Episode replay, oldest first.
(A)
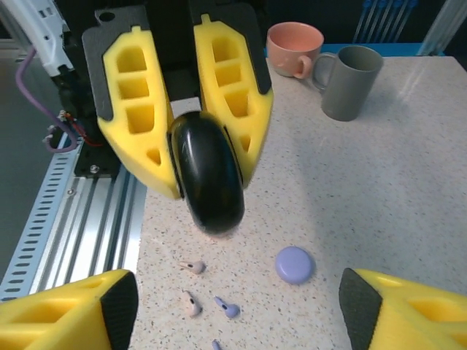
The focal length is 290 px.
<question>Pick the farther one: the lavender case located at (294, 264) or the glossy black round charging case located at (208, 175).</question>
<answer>lavender case</answer>
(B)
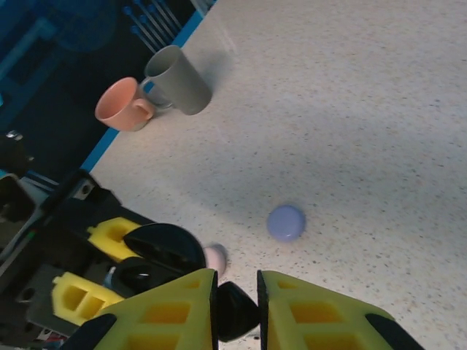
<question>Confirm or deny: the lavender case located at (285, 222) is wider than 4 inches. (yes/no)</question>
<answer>no</answer>
